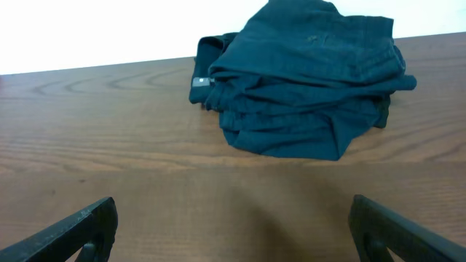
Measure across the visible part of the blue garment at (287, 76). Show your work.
Real span ≈ 32.7 cm
Edges: (196, 60), (389, 94)
Span in pixels = √((389 - 196)² + (94 - 60)²) = 196 px
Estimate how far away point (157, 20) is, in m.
0.538
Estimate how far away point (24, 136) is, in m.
0.430
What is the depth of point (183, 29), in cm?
54.5
